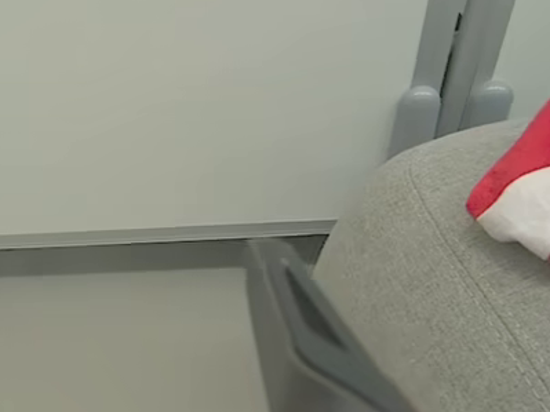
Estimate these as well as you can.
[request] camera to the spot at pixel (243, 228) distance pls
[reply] 77.5 centimetres
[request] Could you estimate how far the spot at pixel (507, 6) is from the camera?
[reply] 68.2 centimetres
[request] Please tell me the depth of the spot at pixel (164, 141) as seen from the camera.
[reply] 69.0 centimetres
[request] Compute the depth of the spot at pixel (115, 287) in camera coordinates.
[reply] 78.0 centimetres
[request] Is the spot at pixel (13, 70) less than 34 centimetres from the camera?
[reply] nope
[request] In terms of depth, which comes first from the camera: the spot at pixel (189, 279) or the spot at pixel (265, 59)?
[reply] the spot at pixel (265, 59)
